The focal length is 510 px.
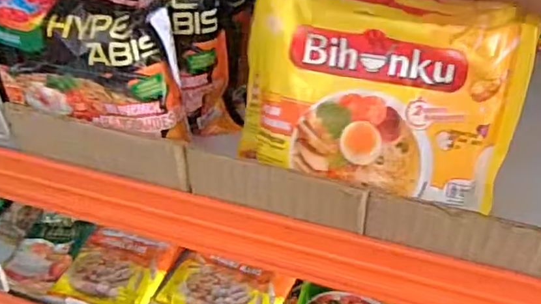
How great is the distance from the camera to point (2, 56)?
0.340m

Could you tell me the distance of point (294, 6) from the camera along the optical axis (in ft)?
0.885

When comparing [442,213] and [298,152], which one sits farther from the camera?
[298,152]

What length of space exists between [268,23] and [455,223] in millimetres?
144

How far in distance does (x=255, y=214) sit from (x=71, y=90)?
0.131 meters

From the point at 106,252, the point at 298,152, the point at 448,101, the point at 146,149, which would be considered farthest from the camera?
the point at 106,252

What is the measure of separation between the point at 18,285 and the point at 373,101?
1.423 feet

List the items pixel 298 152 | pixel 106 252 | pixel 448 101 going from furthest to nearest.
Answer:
pixel 106 252, pixel 298 152, pixel 448 101

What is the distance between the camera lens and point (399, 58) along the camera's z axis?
0.255m

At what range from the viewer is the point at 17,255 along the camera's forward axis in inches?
21.80

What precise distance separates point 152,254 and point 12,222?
0.590 feet

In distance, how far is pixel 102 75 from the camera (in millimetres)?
301

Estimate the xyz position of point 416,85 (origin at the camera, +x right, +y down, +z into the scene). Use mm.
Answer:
(74, -34, 255)

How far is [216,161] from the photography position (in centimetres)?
33.7

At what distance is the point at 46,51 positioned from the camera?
12.22 inches

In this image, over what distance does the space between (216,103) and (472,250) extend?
20.0 cm

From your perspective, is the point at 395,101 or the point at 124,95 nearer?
the point at 395,101

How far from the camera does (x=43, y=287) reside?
51.9 cm

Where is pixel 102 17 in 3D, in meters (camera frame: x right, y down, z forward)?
(-0.090, -0.073, 0.294)

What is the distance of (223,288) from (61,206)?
0.172 m

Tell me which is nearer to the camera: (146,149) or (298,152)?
(298,152)

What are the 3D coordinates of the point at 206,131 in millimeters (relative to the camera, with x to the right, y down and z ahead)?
(-44, -14, 371)

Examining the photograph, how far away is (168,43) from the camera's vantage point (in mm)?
298
